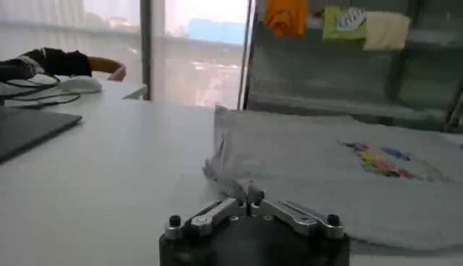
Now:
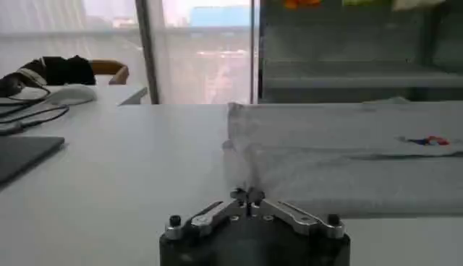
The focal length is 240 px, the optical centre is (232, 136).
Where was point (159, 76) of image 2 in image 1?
[153, 80]
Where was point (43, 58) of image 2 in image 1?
[45, 49]
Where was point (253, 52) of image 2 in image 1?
[244, 68]
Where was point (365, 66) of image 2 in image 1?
[340, 93]
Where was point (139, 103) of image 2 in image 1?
[138, 99]
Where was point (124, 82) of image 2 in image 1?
[121, 81]
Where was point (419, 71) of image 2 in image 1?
[384, 103]
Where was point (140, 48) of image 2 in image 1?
[139, 52]
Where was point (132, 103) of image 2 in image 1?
[134, 98]
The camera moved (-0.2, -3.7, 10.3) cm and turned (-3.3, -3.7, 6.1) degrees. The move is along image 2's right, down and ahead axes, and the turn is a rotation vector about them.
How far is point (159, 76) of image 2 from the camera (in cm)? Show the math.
Match in image 1: (153, 80)
Lens distortion: small
Without the rotation = (153, 80) rotated by (3.3, 3.7, -6.1) degrees = (163, 74)
Parallax in x = 163 - 159 = 4 px, too small to triangulate
Depth by eye ~ 165.8 cm
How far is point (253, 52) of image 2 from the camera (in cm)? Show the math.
Match in image 1: (244, 68)
Lens distortion: small
Without the rotation = (244, 68) rotated by (3.3, 3.7, -6.1) degrees = (252, 51)
Parallax in x = 252 - 253 = -1 px, too small to triangulate
Depth by eye ~ 140.8 cm
